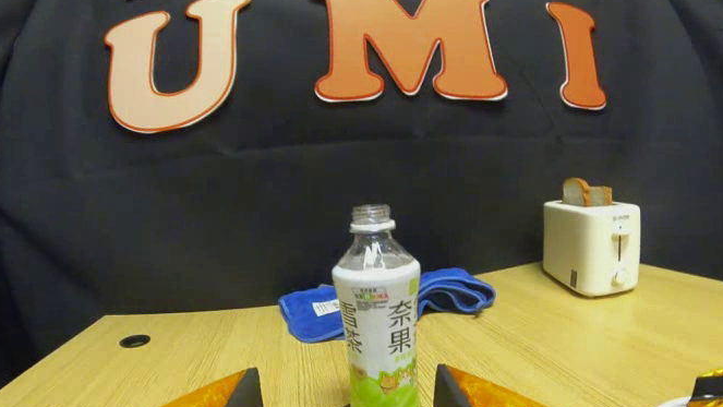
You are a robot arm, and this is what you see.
Measured in 3D, the distance from the spot at pixel (392, 0) to the spot at pixel (103, 265) is 77.1 centimetres.
Along the camera's viewing axis, the spot at pixel (392, 0) is 54.2 centimetres out.
Along the camera's viewing axis, the spot at pixel (50, 199) is 46.8 centimetres out.
The camera's distance to the spot at pixel (175, 44) comes out to 50.2 centimetres.
